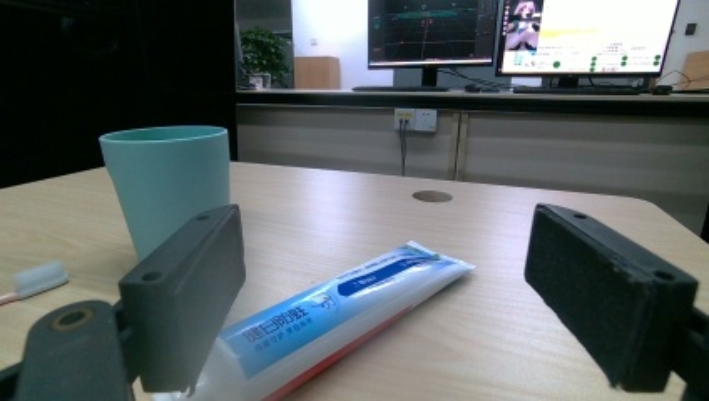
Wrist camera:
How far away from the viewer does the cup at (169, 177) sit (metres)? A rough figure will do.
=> Approximately 0.24 metres.
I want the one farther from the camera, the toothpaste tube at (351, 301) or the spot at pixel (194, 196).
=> The spot at pixel (194, 196).
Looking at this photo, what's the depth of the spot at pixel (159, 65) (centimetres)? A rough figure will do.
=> Approximately 131 centimetres.
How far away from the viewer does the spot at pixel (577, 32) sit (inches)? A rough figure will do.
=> Approximately 56 inches.
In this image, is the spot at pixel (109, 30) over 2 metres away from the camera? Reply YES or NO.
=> NO.
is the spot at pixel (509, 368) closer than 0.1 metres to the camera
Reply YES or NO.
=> NO.
